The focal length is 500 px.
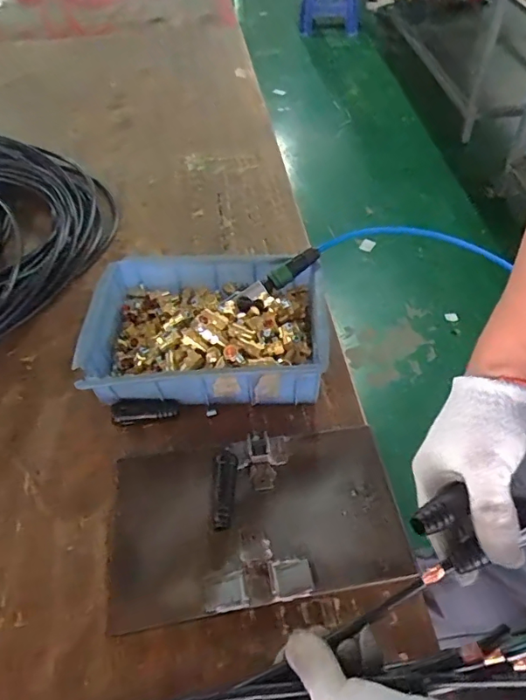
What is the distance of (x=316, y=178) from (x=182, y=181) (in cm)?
162.6

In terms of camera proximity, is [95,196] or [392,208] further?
[392,208]

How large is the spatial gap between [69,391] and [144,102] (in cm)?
90.7

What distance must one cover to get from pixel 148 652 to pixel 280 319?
39.0 cm

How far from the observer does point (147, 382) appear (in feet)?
1.896

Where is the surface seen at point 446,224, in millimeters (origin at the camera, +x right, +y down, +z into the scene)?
(758, -517, 2057)

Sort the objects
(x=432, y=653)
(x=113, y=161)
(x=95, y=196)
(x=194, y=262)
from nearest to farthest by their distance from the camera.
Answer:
(x=432, y=653) → (x=194, y=262) → (x=95, y=196) → (x=113, y=161)

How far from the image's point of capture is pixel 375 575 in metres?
0.485

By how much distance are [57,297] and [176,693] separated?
550mm

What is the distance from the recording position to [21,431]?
0.638 metres

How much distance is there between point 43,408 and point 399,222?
1.807 m

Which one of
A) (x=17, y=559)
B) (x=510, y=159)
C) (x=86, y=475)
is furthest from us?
(x=510, y=159)

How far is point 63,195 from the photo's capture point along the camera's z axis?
0.921 metres

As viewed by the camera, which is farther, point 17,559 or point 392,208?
point 392,208

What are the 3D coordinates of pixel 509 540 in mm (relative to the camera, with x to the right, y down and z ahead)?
(177, 137, 357)

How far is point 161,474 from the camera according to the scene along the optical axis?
0.572 meters

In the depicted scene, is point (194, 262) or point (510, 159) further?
point (510, 159)

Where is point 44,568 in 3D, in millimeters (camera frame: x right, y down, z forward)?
(-230, 230, 524)

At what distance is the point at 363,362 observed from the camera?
164.8 cm

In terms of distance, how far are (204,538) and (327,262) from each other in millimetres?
1547

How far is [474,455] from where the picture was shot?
36.5 centimetres

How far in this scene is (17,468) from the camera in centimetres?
60.1

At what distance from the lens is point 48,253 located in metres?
0.794
